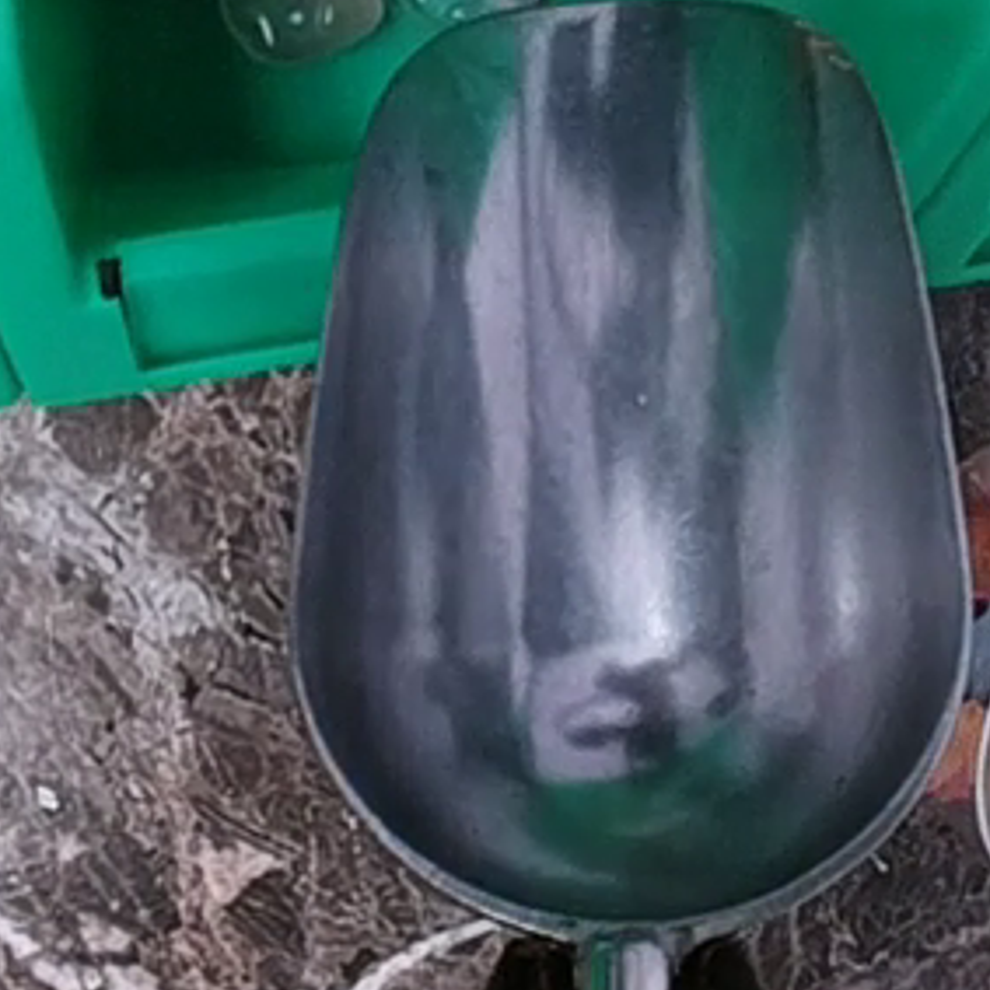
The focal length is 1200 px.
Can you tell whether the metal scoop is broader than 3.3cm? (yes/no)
yes

